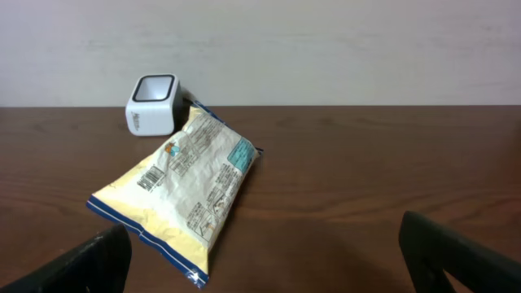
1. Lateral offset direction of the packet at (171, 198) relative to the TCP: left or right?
left
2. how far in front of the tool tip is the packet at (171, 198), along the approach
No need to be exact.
141 millimeters
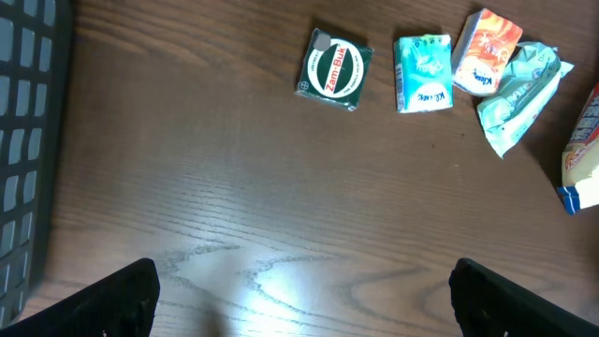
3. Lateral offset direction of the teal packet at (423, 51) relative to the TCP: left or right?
right
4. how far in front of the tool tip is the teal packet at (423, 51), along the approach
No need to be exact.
250 millimeters
